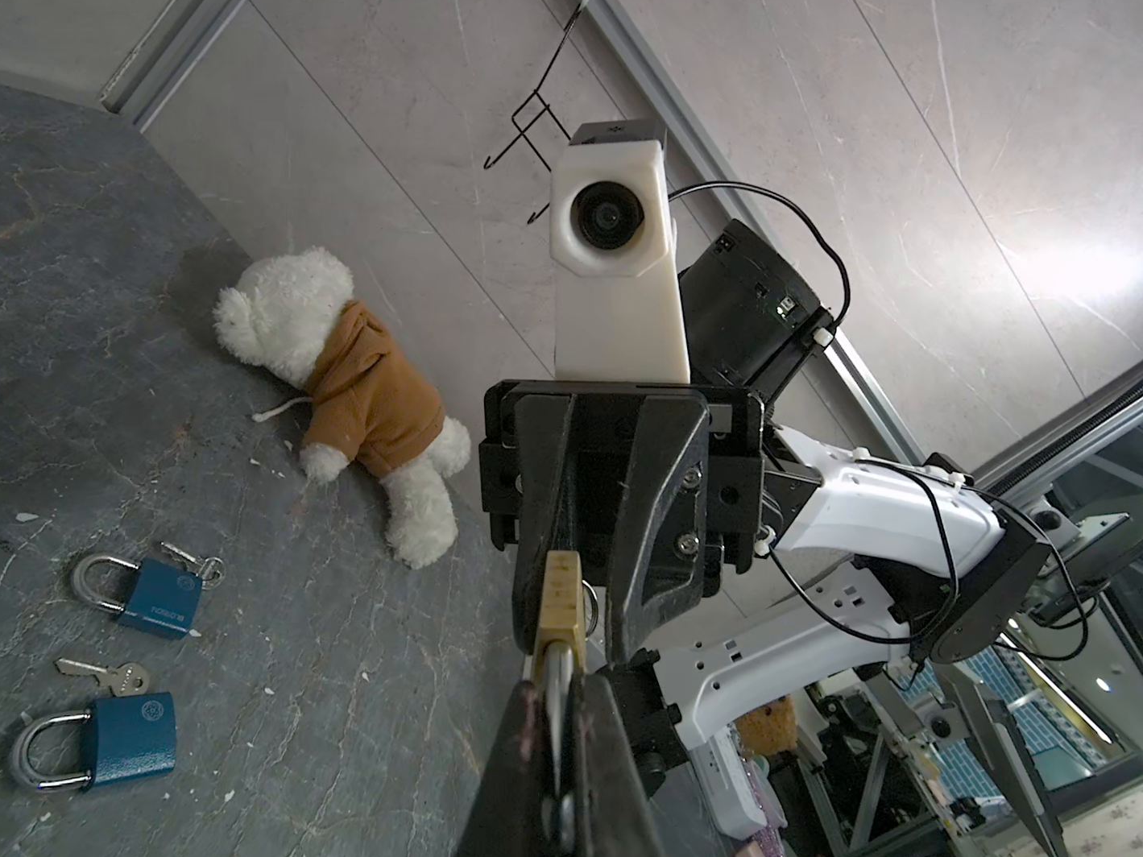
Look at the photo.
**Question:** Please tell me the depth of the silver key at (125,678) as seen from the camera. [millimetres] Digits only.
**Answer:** 285

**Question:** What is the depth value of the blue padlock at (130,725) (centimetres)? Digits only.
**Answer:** 26.4

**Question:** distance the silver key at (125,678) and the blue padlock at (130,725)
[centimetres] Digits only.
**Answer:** 3.2

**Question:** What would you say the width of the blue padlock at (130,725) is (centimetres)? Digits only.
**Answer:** 3.4

